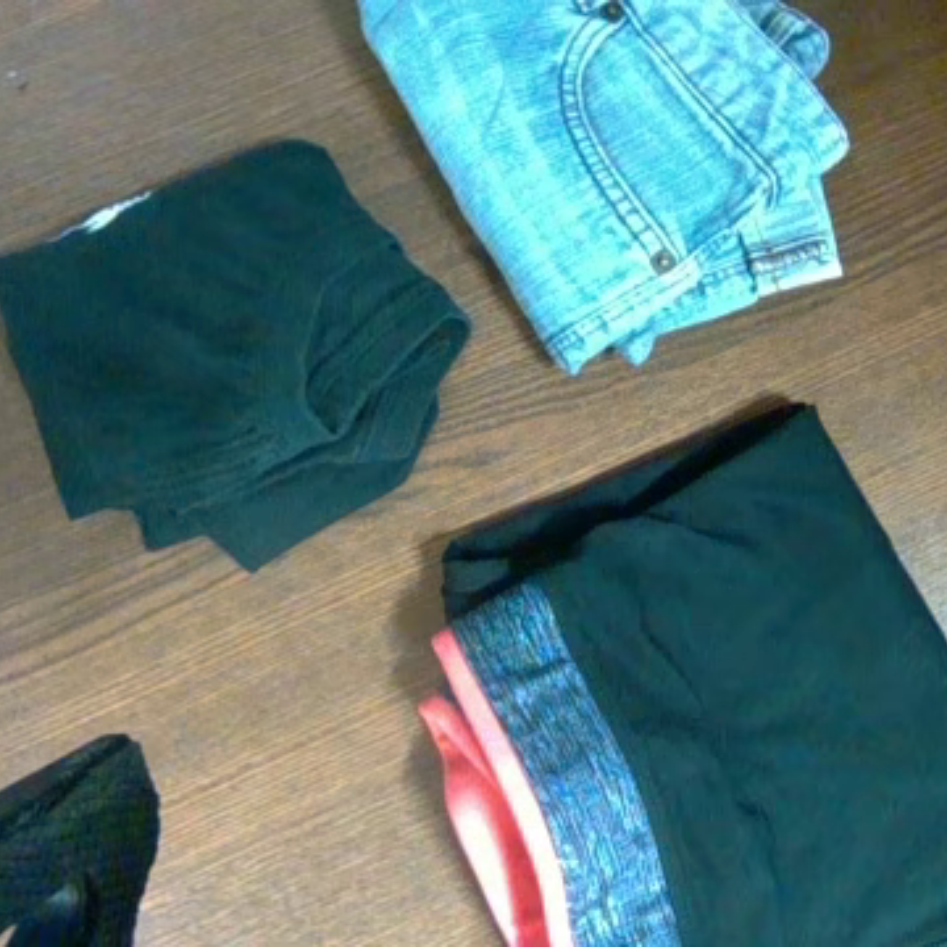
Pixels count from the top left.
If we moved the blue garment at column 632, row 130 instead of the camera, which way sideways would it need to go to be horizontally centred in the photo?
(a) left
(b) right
(a)
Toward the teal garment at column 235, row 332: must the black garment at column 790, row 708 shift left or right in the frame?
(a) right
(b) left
(b)
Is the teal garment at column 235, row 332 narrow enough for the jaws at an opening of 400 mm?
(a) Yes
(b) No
(a)
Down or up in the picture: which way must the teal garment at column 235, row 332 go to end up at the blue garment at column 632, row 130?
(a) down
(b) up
(b)
